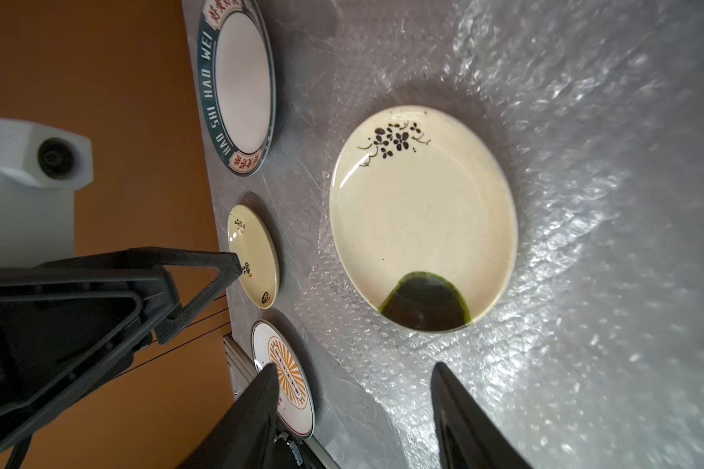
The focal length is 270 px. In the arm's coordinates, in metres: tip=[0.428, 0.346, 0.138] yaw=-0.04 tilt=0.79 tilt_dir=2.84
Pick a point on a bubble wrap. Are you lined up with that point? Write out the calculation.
Bubble wrap: at (593, 86)
Spot straight below the gripper: (484, 271)
Error right in the picture ~ 0.037 m
Error up in the picture ~ 0.102 m
Picture right, in the arm's axes = (cos(yaw), sin(yaw)) = (cos(-0.04), sin(-0.04)) = (0.999, -0.040)
Picture up, in the arm's axes = (-sin(yaw), cos(yaw)) = (0.040, 0.999)
Move = error right * picture right + error up * picture up = 0.037 * (0.999, -0.040) + 0.102 * (0.040, 0.999) = (0.041, 0.100) m
Goal = tip + move = (0.428, 0.346) + (0.041, 0.100) = (0.469, 0.446) m
Length of the move = sqrt(0.041**2 + 0.100**2) = 0.108 m
Lined up (within 0.02 m)? 0.108 >= 0.02, so no
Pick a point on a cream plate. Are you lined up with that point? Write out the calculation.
Cream plate: at (250, 242)
Spot straight below the gripper: (484, 271)
Error right in the picture ~ -0.359 m
Error up in the picture ~ -0.066 m (as if seen from straight overhead; perspective puts the point's pixel above the landing spot)
Picture right, in the arm's axes = (cos(yaw), sin(yaw)) = (cos(-0.04), sin(-0.04)) = (0.999, -0.040)
Picture up, in the arm's axes = (-sin(yaw), cos(yaw)) = (0.040, 0.999)
Move = error right * picture right + error up * picture up = -0.359 * (0.999, -0.040) + (-0.066) * (0.040, 0.999) = (-0.361, -0.052) m
Goal = tip + move = (0.428, 0.346) + (-0.361, -0.052) = (0.067, 0.294) m
Length of the move = sqrt((-0.361)**2 + (-0.052)**2) = 0.365 m
Lined up (within 0.02 m)? 0.365 >= 0.02, so no
